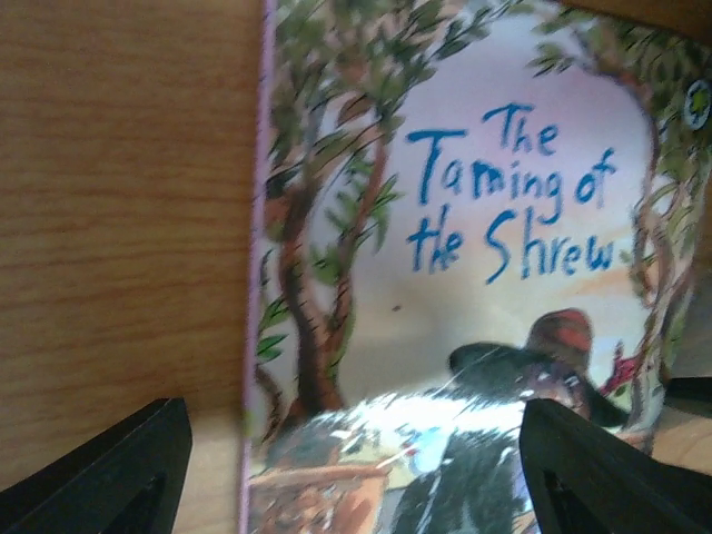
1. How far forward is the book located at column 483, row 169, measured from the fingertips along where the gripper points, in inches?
1.4 inches
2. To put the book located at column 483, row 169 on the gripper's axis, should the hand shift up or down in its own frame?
Up
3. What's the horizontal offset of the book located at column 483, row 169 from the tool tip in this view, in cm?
Right: 3.2 centimeters
